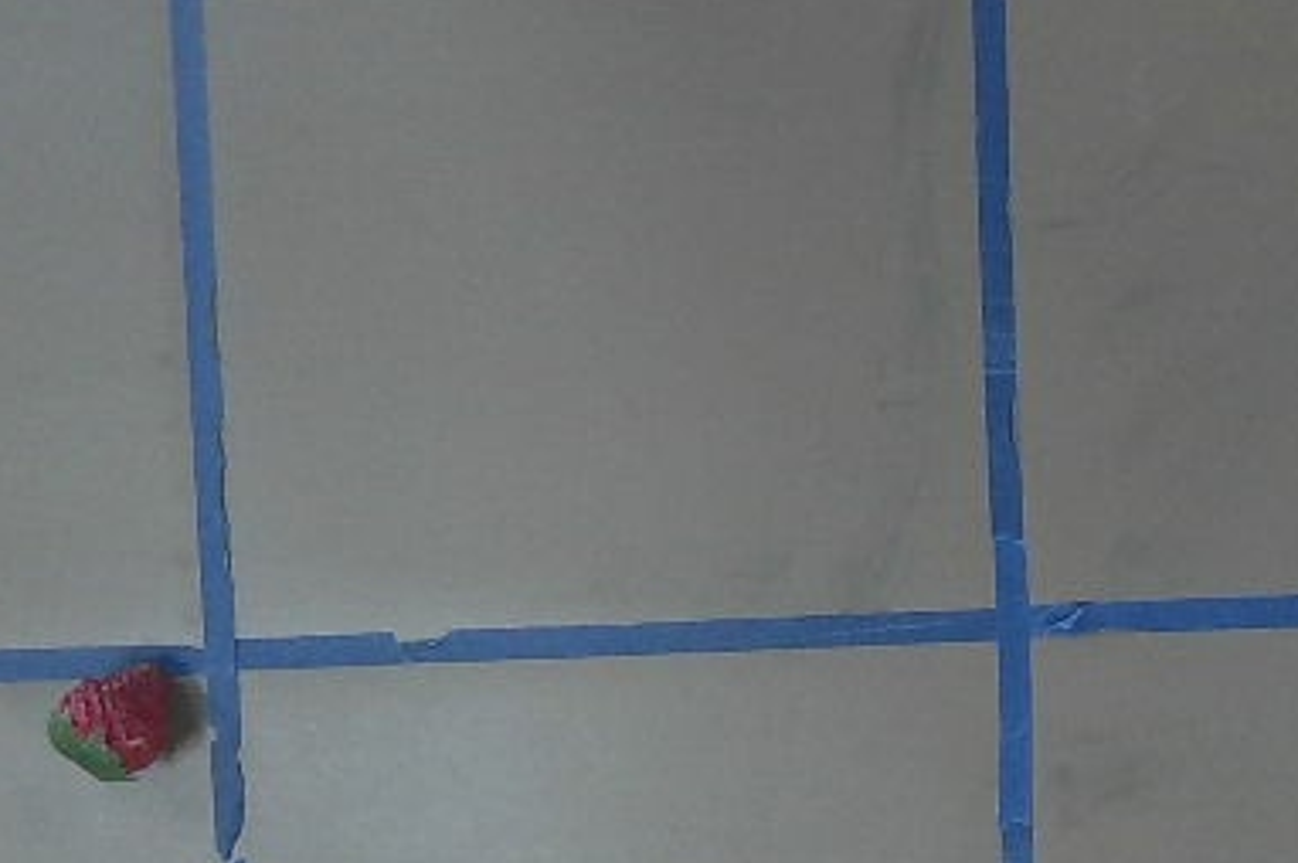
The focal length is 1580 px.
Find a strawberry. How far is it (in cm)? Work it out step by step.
Pixel: (110, 725)
Edges: (77, 762), (166, 673)
Size in pixels = sqrt((166 - 77)^2 + (762 - 673)^2) = 126 px
Actual size: about 3.6 cm
Distance = focal length * actual size / size in pixels = 1580 * 3.6 / 126 = 45.1 cm
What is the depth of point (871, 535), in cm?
48.0
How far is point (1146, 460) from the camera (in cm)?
47.8
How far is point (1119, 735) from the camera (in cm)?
48.3
